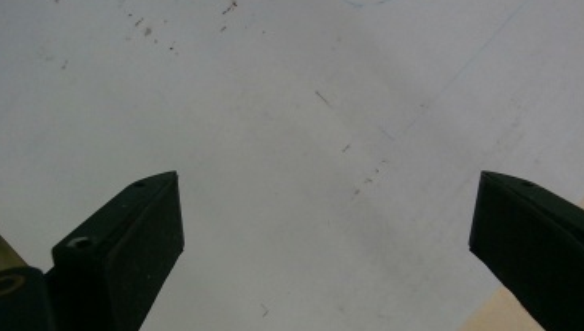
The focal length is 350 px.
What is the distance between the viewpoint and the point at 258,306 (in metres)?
0.243

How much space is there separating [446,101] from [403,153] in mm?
49

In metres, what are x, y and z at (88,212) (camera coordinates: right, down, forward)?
(-0.149, 0.034, 0.253)

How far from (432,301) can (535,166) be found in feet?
0.390

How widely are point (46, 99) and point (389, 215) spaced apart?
267mm

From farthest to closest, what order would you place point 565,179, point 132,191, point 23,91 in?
1. point 23,91
2. point 565,179
3. point 132,191

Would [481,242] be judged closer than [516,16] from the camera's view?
Yes

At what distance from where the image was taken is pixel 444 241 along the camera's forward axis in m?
0.239

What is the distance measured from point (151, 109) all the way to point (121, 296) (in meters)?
0.212

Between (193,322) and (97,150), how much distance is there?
0.470 ft

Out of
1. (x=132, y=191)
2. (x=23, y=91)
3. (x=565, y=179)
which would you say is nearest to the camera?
(x=132, y=191)

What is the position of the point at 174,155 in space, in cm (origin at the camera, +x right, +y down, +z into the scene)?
(-8.6, -0.7, 25.2)

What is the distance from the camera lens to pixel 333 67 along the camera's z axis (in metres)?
0.251

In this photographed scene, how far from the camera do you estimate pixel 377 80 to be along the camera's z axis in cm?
24.8

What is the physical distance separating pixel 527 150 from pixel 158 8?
0.287 meters

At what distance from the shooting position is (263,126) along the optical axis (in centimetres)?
25.0

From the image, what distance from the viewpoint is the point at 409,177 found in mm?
243

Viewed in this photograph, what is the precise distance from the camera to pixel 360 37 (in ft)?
0.824

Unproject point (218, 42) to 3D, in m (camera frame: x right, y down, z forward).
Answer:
(-0.054, -0.091, 0.256)

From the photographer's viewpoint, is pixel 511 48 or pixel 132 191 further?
pixel 511 48

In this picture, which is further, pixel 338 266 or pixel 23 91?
pixel 23 91

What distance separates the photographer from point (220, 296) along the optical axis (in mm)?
244

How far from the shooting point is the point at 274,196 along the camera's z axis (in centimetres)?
24.7
